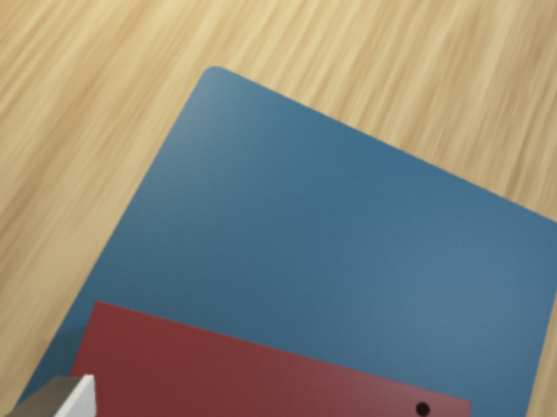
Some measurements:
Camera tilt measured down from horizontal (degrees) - 61 deg
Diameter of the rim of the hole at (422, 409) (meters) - 0.009m
